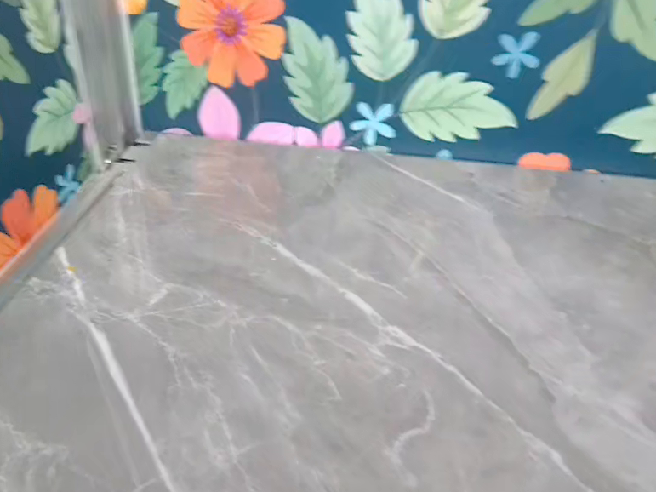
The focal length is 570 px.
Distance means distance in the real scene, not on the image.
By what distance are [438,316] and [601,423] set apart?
8.0 centimetres

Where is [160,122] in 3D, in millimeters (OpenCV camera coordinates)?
(-156, -104, 506)

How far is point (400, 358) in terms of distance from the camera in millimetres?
277

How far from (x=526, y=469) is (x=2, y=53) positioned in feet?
1.26

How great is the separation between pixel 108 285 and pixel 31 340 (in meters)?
0.05

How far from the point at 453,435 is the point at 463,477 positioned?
1.9cm

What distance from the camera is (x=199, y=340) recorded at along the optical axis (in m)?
0.28

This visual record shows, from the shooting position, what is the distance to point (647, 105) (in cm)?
44.0

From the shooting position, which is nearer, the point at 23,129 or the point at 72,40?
the point at 23,129

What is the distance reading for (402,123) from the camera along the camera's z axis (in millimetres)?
466

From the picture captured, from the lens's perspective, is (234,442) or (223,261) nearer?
(234,442)

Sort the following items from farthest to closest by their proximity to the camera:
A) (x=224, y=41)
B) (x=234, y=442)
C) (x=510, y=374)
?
(x=224, y=41)
(x=510, y=374)
(x=234, y=442)

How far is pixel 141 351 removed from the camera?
26.7 centimetres

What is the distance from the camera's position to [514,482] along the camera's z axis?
229 millimetres

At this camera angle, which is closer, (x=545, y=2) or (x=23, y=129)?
(x=23, y=129)

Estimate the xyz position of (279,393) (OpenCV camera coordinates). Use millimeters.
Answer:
(-24, 63, 254)

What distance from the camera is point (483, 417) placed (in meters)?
0.25

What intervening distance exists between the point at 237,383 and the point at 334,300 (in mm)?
74

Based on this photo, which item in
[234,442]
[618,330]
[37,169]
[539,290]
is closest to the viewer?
[234,442]

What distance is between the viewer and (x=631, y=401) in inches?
10.50

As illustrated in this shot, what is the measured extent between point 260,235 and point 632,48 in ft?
0.88

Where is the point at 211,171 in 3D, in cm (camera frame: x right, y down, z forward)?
(-8.7, -4.9, 40.6)

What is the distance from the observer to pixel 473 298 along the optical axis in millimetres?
316
